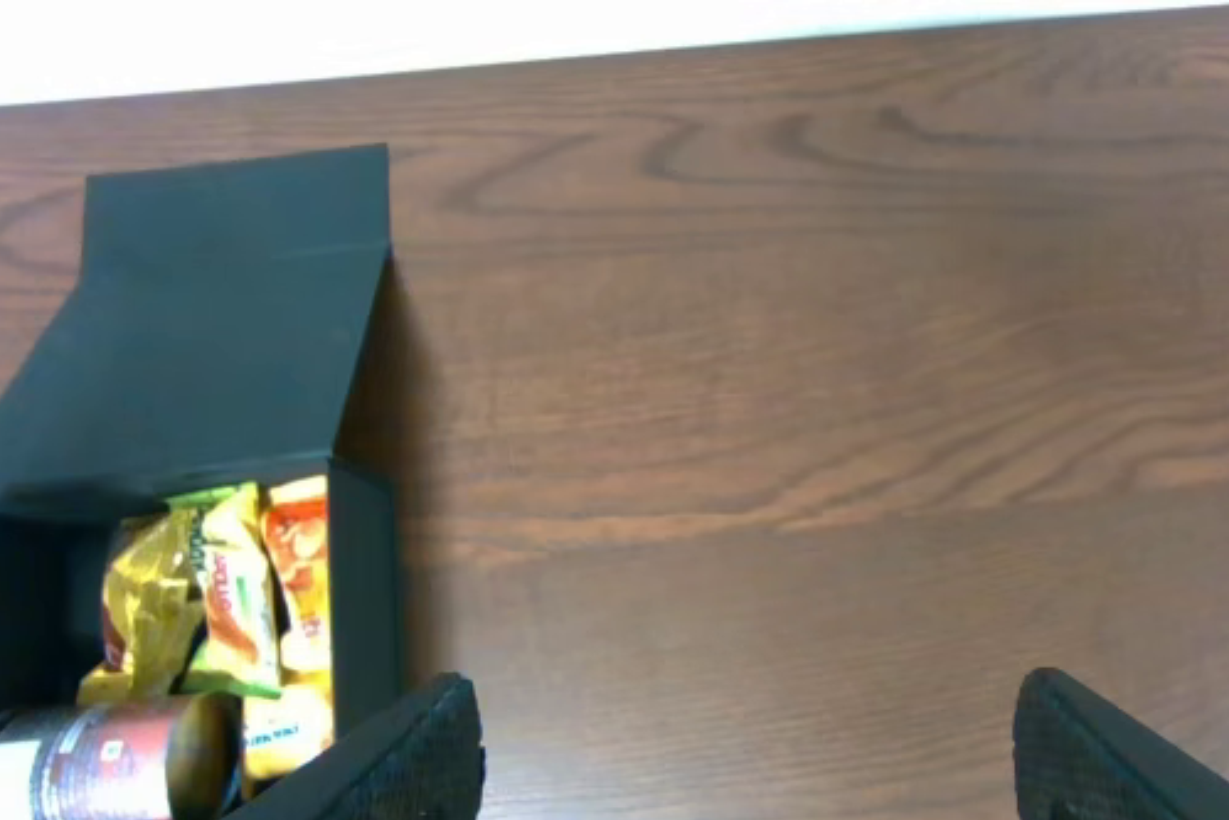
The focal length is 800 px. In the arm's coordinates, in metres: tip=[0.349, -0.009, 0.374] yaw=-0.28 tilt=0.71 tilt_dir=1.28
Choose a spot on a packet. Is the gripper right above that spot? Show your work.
Packet: pixel (237, 653)
Where the gripper would land: (730, 684)
Offset right in the picture: about -0.265 m
Offset up in the picture: about 0.012 m
Picture right, in the arm's axes = (cos(yaw), sin(yaw)) = (cos(-0.28), sin(-0.28)) = (0.961, -0.276)
Picture up, in the arm's axes = (-sin(yaw), cos(yaw)) = (0.276, 0.961)
Move = offset right * picture right + offset up * picture up = -0.265 * (0.961, -0.276) + 0.012 * (0.276, 0.961) = (-0.251, 0.085) m
Goal = tip + move = (0.349, -0.009) + (-0.251, 0.085) = (0.098, 0.076) m
Distance to move = sqrt((-0.251)^2 + 0.085^2) = 0.265 m
Lined up (within 0.02 m)? 0.265 >= 0.02, so no
